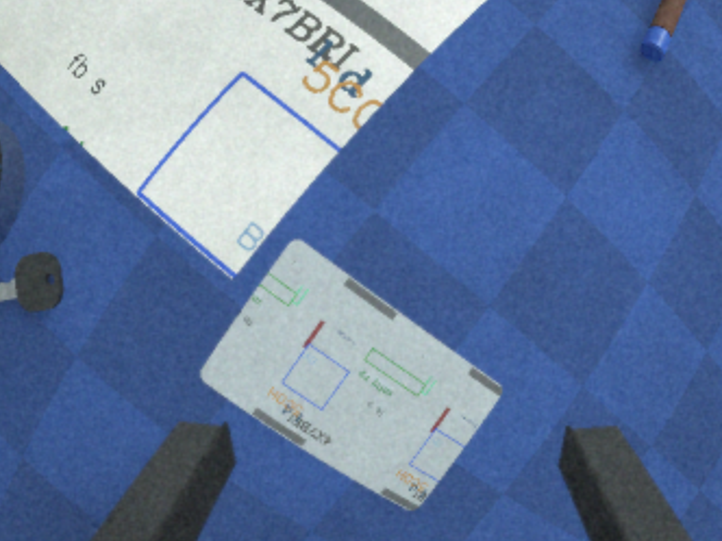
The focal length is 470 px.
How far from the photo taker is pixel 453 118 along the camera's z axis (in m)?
0.150

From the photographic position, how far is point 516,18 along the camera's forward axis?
153 millimetres

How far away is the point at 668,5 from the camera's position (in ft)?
0.499

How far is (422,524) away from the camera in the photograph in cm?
14.6

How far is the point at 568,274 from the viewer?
15.4 centimetres

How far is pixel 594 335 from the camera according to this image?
6.08 inches

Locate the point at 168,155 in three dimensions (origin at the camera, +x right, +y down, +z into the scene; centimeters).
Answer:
(-6.2, -3.7, 13.9)

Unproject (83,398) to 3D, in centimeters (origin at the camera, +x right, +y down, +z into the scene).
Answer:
(-9.4, 4.2, 13.5)

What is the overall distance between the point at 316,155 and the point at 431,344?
70mm

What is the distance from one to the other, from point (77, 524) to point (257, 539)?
70mm

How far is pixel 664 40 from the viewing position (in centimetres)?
15.0

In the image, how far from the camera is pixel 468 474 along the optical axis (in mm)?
148

